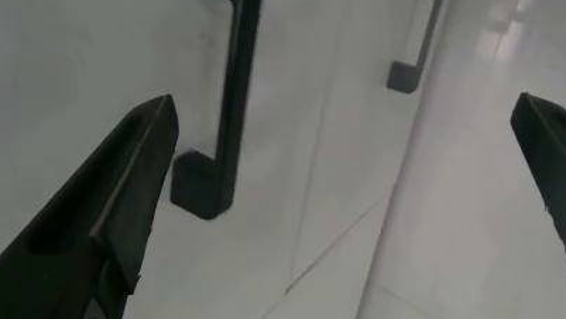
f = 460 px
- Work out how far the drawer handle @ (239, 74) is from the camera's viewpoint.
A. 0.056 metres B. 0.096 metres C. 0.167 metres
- C.
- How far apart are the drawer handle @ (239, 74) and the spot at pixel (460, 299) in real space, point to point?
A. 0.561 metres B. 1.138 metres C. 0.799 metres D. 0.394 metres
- A.
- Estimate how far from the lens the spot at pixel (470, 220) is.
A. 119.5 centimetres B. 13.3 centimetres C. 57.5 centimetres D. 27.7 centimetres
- C.
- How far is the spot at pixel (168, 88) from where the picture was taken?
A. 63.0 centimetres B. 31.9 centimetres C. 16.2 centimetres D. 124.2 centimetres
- C.
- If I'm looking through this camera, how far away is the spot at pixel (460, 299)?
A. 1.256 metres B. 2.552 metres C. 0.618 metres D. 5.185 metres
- C.
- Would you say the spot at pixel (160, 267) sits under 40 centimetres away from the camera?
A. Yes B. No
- A.
